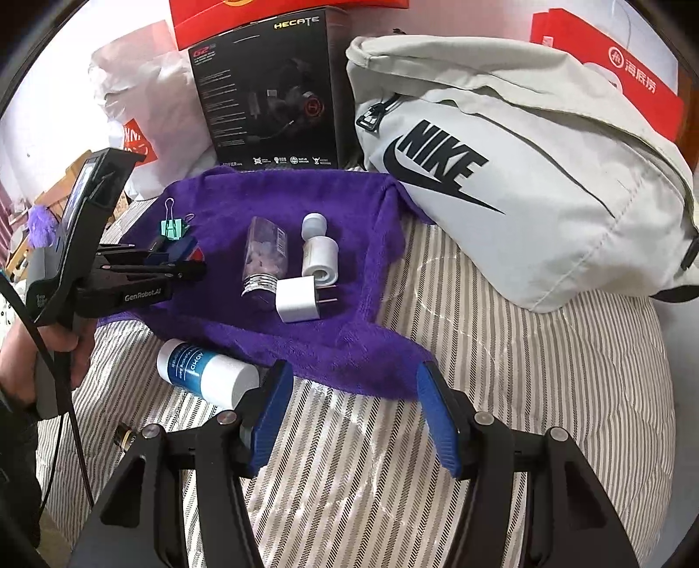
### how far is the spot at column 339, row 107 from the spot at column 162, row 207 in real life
27.8 centimeters.

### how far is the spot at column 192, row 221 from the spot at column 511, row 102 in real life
37.3 centimeters.

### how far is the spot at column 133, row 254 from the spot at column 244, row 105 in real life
24.5 centimeters.

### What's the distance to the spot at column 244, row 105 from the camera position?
27.5 centimeters.

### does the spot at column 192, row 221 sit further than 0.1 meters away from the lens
Yes.

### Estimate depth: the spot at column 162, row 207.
29.6 centimeters.

